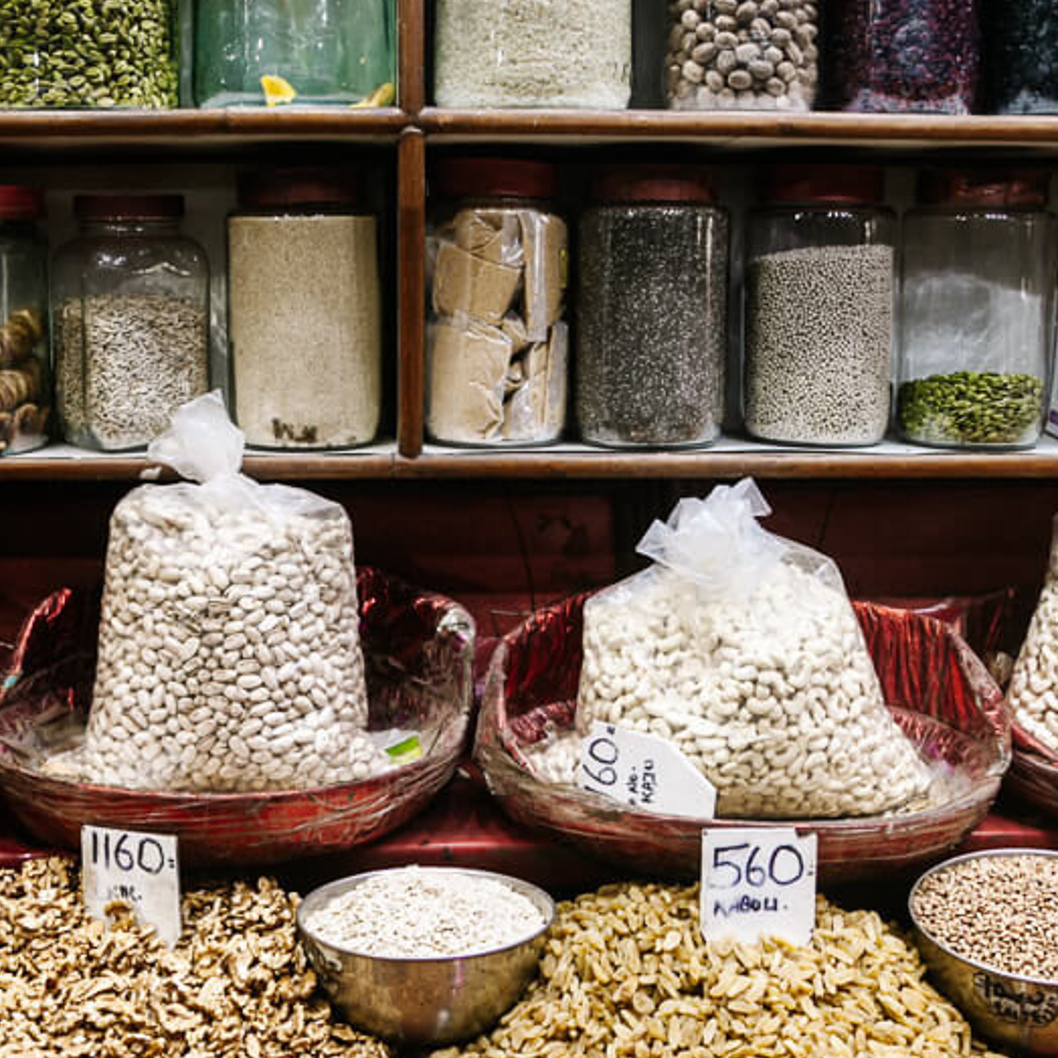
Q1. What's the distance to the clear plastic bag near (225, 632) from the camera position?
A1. The distance between the lens and the clear plastic bag near (225, 632) is 1.54m.

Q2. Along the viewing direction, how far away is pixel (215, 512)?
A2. Pixel (215, 512) appears at a camera distance of 1.57m.

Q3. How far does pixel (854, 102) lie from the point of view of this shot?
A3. The distance between the camera and pixel (854, 102) comes out to 1.66m.

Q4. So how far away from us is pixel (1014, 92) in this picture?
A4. Looking through the camera, pixel (1014, 92) is about 1.66m away.

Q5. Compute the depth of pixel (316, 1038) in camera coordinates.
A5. The z-distance from the camera to pixel (316, 1038) is 1.47m.

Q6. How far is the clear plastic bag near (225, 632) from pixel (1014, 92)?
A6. In the real scene, the clear plastic bag near (225, 632) and pixel (1014, 92) are separated by 0.73m, point to point.

